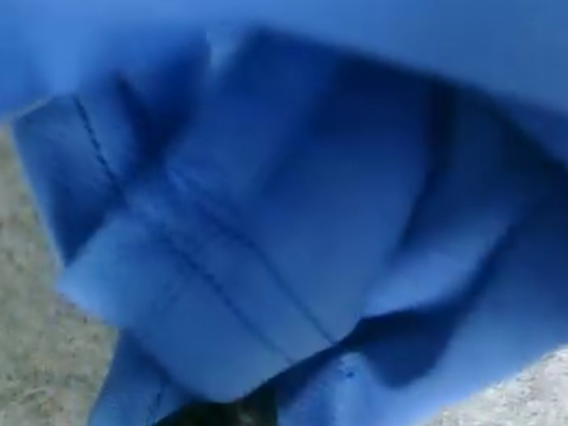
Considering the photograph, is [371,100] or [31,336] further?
[31,336]

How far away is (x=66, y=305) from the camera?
0.155 m

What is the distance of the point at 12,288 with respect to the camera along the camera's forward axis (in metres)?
0.151

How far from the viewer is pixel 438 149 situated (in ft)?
0.413

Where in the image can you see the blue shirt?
[342,210]

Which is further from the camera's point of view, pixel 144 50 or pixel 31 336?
pixel 31 336

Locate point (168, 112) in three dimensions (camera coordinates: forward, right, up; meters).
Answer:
(0.125, -0.019, 0.017)

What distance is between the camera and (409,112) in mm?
123

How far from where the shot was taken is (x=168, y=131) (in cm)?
12.6

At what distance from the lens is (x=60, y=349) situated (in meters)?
0.162

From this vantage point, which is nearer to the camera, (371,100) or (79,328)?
(371,100)

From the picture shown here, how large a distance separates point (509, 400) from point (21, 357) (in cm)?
12.0

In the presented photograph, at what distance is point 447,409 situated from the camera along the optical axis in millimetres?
185

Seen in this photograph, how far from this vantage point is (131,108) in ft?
0.409

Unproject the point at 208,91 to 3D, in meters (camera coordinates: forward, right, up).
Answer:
(0.123, -0.012, 0.020)

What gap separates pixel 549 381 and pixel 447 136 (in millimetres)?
88
